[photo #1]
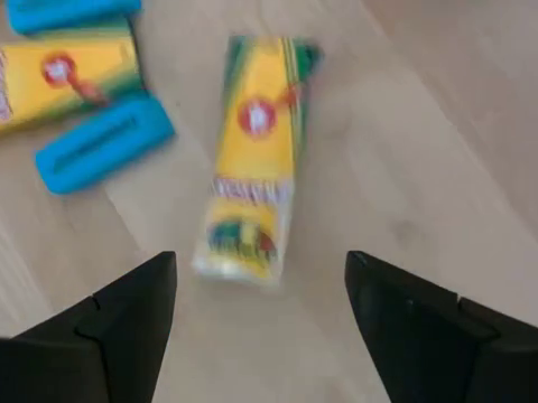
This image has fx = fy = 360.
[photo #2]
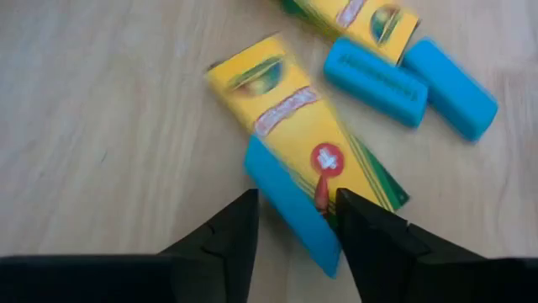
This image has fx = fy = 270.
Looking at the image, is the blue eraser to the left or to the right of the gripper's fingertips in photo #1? left
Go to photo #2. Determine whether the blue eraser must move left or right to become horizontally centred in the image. left
